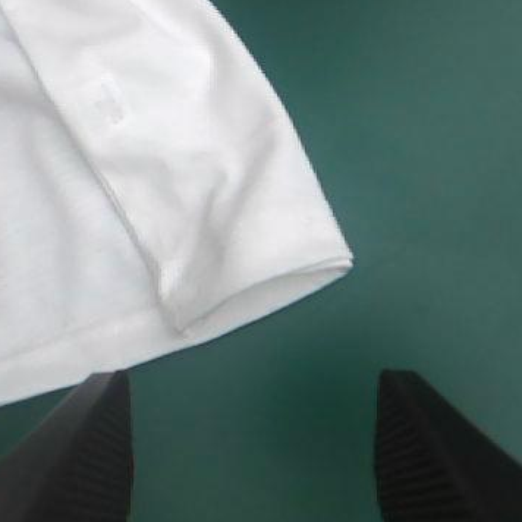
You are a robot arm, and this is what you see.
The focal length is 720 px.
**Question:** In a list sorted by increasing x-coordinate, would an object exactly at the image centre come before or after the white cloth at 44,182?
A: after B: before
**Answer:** A: after

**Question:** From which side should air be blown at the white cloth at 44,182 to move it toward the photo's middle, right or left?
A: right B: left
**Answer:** B: left

